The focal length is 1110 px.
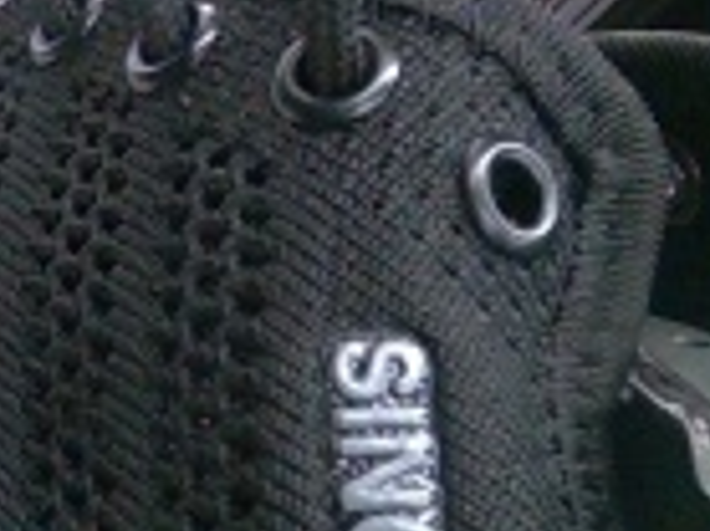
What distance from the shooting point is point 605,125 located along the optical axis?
11.1 centimetres

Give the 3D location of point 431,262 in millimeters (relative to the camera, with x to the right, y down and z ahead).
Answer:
(6, 0, 104)

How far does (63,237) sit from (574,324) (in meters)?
0.051

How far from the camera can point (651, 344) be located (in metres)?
0.097

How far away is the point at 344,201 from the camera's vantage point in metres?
0.107

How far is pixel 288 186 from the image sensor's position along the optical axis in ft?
0.353

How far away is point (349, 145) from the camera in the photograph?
109 mm

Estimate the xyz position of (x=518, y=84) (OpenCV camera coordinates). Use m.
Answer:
(0.015, -0.017, 0.113)

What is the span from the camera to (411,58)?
113 millimetres

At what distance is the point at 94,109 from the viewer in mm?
118

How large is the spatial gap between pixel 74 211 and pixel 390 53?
0.115 feet

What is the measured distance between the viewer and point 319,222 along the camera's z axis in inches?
4.17

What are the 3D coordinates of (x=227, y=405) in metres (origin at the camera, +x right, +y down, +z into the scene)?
(-0.012, 0.013, 0.100)

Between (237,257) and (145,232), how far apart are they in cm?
1.0

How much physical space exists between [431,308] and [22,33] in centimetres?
6.0

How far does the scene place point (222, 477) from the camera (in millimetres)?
98

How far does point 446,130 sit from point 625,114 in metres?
0.017

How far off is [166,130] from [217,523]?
41 mm
